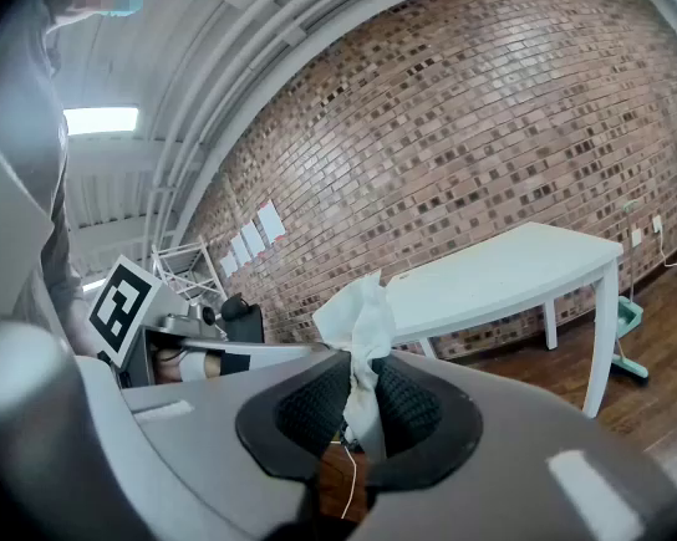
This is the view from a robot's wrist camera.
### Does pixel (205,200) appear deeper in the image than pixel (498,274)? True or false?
true

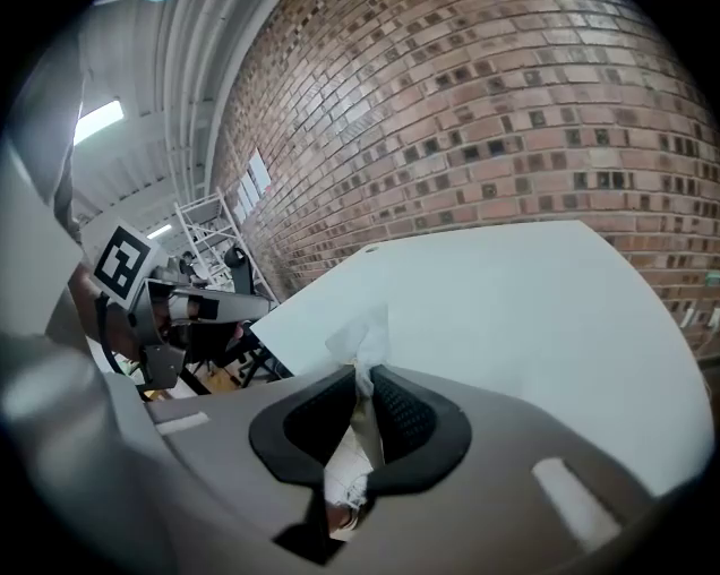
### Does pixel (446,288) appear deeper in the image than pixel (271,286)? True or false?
false

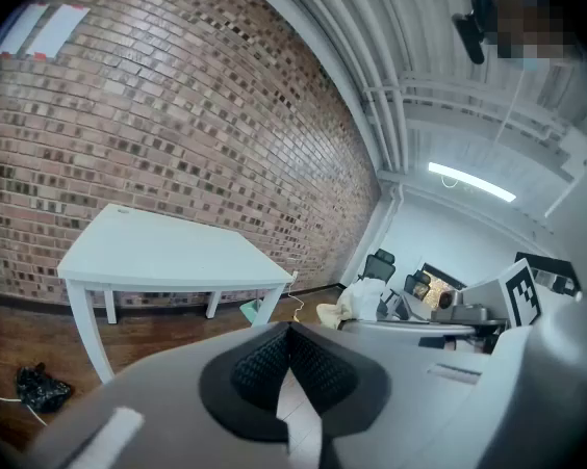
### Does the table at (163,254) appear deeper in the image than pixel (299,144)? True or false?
false

